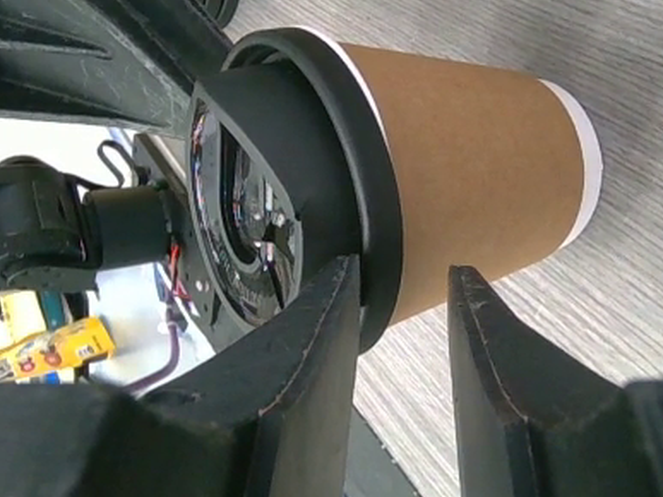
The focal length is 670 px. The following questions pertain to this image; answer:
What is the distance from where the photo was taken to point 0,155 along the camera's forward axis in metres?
0.78

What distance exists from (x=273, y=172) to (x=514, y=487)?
0.10 meters

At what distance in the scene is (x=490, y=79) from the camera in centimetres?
18.7

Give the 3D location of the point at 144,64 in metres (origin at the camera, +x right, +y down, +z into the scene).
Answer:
(-0.052, -0.052, 0.192)

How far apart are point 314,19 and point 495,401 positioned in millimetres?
299

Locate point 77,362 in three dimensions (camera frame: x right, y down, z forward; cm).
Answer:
(-28.7, 12.9, 81.9)

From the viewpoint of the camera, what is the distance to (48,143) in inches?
31.40

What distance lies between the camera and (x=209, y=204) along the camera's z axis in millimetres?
192

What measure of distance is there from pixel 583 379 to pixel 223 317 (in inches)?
17.16

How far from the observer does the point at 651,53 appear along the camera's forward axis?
17.9 centimetres

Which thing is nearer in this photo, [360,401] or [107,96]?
[107,96]

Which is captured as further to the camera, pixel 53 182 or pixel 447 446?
pixel 53 182

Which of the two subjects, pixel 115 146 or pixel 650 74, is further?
pixel 115 146

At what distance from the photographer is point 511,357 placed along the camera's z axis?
0.290 ft

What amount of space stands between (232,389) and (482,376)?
1.18 inches

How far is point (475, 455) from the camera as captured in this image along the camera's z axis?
8.3 cm

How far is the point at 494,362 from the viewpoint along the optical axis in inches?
3.44

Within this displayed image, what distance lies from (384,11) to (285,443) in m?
0.25

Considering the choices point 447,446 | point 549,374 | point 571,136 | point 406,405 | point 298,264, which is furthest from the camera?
point 406,405

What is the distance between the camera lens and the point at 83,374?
896mm

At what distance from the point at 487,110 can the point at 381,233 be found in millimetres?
53

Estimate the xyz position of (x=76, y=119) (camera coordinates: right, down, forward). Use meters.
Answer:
(-0.076, -0.039, 0.210)

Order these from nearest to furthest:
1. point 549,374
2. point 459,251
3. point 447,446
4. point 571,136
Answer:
point 549,374 < point 459,251 < point 571,136 < point 447,446
